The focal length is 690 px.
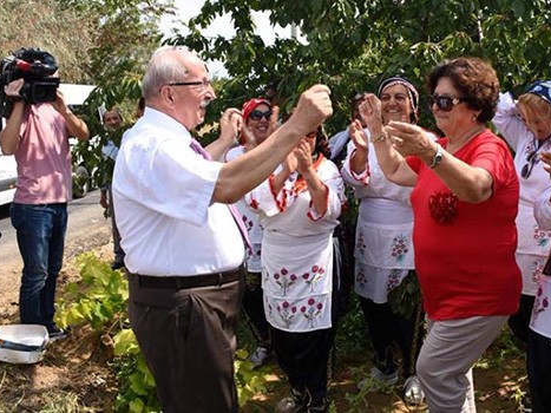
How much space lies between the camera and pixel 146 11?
18932 millimetres

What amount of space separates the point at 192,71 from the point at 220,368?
1044mm

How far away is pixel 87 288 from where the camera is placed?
504 centimetres

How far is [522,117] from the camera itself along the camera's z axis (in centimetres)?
317

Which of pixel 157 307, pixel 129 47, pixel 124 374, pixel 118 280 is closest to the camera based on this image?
pixel 157 307

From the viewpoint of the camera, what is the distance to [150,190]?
7.19 ft

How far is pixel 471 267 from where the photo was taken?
96.3 inches

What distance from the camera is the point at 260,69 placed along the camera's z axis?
14.5ft

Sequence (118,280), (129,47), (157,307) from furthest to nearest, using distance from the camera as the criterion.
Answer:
1. (129,47)
2. (118,280)
3. (157,307)

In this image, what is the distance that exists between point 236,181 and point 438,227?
2.66ft

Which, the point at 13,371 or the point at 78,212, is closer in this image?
the point at 13,371

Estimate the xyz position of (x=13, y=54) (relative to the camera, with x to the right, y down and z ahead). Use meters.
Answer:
(-1.58, -0.91, 4.29)

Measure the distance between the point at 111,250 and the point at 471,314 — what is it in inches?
215

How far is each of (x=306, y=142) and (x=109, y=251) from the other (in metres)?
4.79

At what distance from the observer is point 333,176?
329cm

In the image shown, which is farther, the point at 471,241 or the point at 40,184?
the point at 40,184

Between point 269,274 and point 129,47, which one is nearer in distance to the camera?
point 269,274

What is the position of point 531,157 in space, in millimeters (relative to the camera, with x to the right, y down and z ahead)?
(1127, -216, 2987)

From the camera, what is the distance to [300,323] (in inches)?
129

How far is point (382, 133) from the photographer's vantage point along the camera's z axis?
285 cm

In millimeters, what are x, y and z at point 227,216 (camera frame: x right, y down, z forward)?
(-172, 36, 2495)

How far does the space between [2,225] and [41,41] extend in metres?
9.35

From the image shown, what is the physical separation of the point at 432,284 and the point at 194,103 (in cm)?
110
